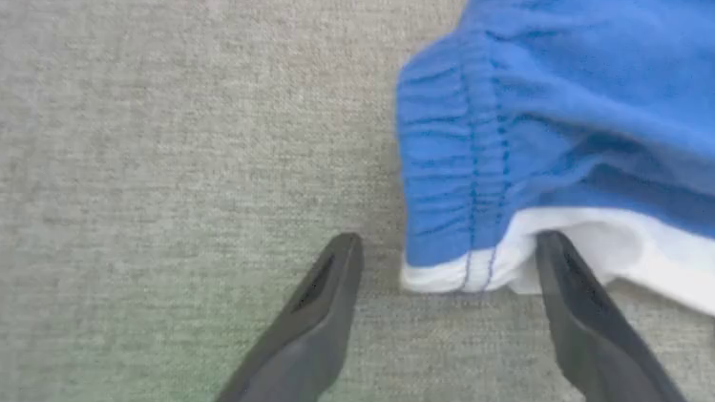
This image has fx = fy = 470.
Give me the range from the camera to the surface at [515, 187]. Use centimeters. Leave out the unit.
9.3
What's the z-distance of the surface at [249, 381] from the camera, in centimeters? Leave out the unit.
7.5
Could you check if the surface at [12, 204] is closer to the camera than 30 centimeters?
yes
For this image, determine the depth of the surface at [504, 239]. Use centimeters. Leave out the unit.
9.7
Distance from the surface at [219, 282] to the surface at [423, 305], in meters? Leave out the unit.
0.043
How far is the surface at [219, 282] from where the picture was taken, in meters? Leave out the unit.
0.102
